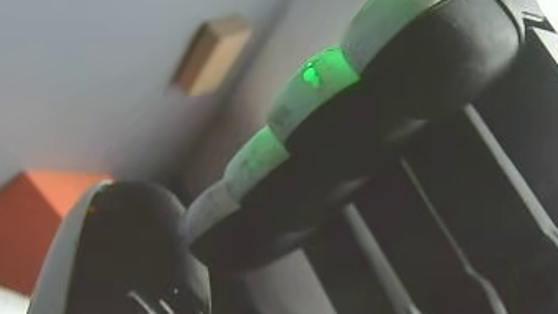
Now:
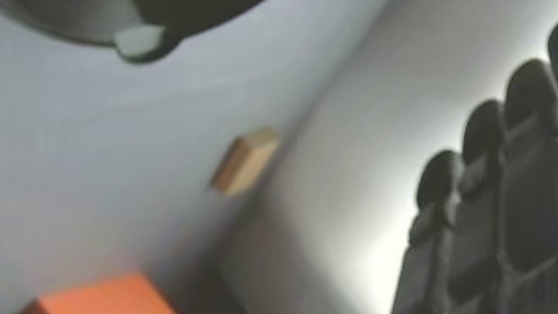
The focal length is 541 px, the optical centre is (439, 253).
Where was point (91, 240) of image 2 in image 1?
[37, 134]
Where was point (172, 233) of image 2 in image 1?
[130, 137]
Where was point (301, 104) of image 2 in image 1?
out of view
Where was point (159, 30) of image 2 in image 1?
out of view
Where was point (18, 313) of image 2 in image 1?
out of view
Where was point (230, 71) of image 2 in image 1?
out of view
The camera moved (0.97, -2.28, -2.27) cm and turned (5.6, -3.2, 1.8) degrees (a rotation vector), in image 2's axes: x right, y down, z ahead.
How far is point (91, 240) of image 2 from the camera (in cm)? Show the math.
Same point in image 1: (37, 134)
Lens distortion: small
Corrected for the turn = (37, 134) rotated by (-5.6, 3.2, -1.8) degrees = (85, 203)
Disparity in y = 203 - 240 = -37 px
Pixels from centre = 203 - 253 = -50 px
Depth = (focal length * move down - pixels from centre * move ahead) / disparity = (541 * (-2.28) - (-50) * (-2.27)) / (-37) = (-1233.48 - 113.5) / (-37) = -1346.98 / (-37) = 36.4 cm
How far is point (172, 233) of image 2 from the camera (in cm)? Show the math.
Same point in image 1: (130, 137)
Lens distortion: small
Corrected for the turn = (130, 137) rotated by (-5.6, 3.2, -1.8) degrees = (171, 203)
Disparity in y = 203 - 233 = -30 px
Pixels from centre = 203 - 253 = -50 px
Depth = (focal length * move down - pixels from centre * move ahead) / disparity = (541 * (-2.28) - (-50) * (-2.27)) / (-30) = (-1233.48 - 113.5) / (-30) = -1346.98 / (-30) = 44.9 cm
